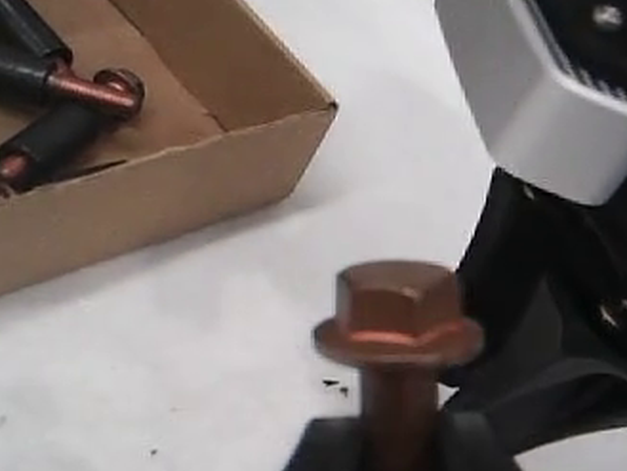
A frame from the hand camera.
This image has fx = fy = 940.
Prompt: which is nearer, the box at (138, 204) or pixel (14, 201)
1: pixel (14, 201) 2: the box at (138, 204)
Response: 1: pixel (14, 201)

Prompt: which is nearer, pixel (593, 23) or the bolt at (395, 386)
1: the bolt at (395, 386) 2: pixel (593, 23)
Response: 1: the bolt at (395, 386)

Prompt: which is nearer, pixel (121, 420) or pixel (502, 422)
1: pixel (502, 422) 2: pixel (121, 420)
Response: 1: pixel (502, 422)

